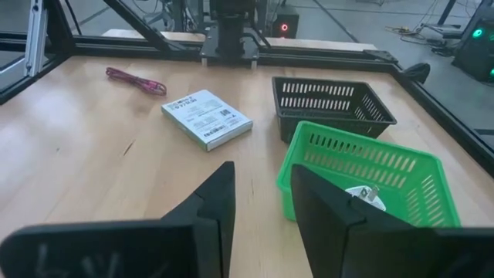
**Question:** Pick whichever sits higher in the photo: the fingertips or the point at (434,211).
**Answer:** the fingertips

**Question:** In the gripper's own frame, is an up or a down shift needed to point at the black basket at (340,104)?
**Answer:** down

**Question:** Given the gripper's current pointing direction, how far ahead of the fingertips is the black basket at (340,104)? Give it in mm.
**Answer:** 314 mm

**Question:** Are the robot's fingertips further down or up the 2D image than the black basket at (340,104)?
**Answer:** down

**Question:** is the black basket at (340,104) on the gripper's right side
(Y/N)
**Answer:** Y

